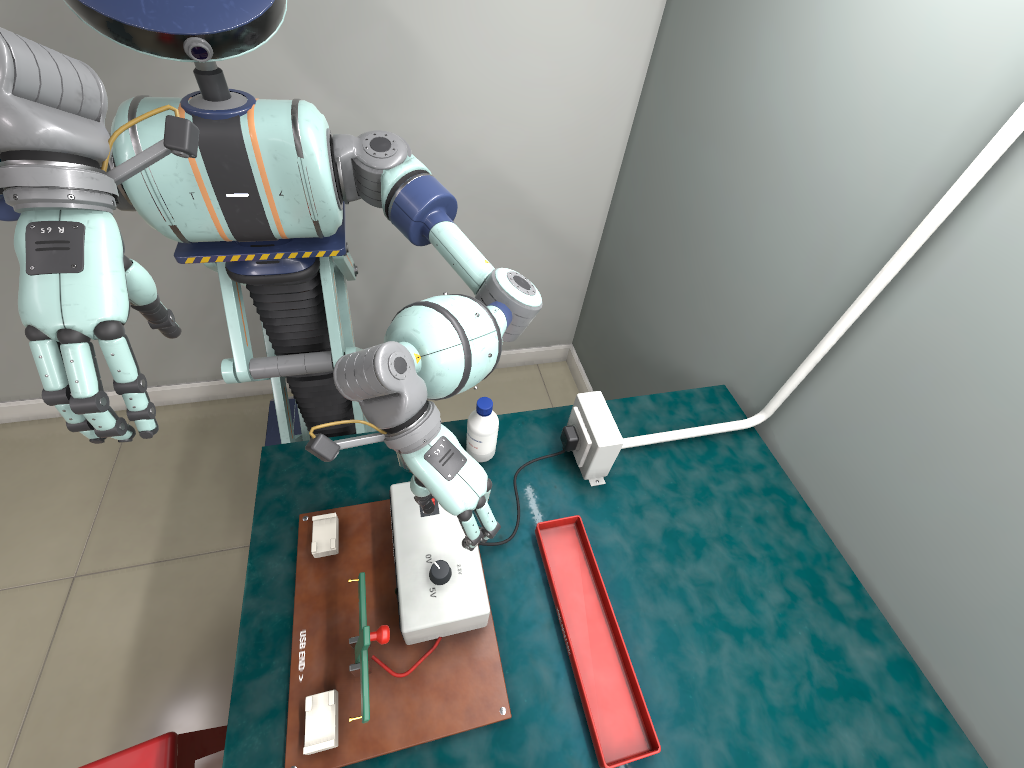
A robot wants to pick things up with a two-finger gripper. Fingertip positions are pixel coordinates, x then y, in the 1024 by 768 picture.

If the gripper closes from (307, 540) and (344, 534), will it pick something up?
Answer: Yes

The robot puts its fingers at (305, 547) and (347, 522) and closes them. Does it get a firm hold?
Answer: Yes

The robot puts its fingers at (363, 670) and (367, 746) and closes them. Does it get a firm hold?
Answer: No

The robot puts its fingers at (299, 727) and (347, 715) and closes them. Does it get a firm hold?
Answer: Yes

